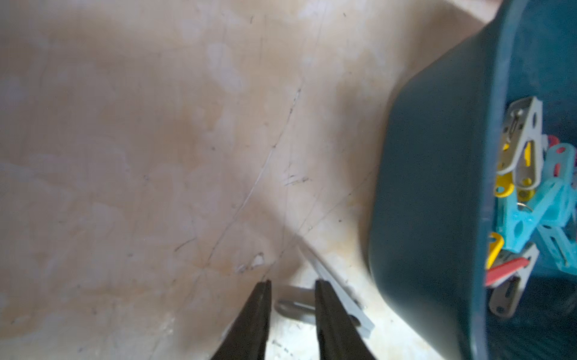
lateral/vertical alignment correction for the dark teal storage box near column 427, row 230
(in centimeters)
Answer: right 5.1, up 3.8
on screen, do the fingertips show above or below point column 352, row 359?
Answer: above
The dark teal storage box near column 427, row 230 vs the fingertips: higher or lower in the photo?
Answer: higher
